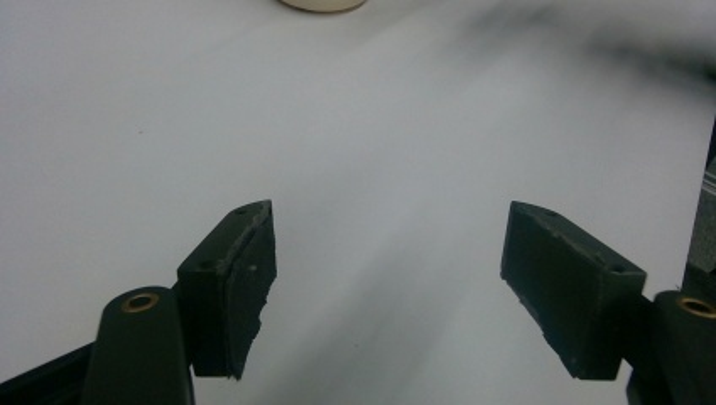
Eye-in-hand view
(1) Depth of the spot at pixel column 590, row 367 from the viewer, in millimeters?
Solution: It's roughly 73 mm from the lens.
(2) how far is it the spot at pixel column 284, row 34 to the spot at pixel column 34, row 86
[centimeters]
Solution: Straight line: 17.0 cm.
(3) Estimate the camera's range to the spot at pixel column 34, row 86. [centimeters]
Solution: Close to 23.5 cm.
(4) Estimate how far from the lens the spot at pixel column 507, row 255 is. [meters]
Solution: I'd estimate 0.101 m.
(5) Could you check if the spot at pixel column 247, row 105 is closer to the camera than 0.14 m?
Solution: No.
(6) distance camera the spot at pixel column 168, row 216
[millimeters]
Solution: It's roughly 194 mm from the lens.
